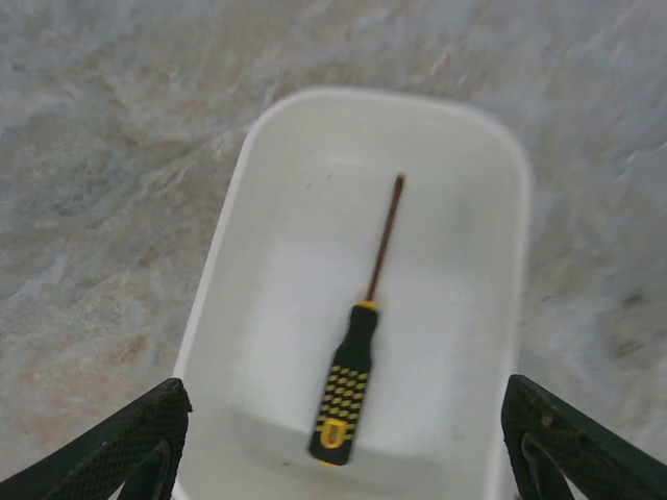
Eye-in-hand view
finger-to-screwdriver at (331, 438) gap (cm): 14.3
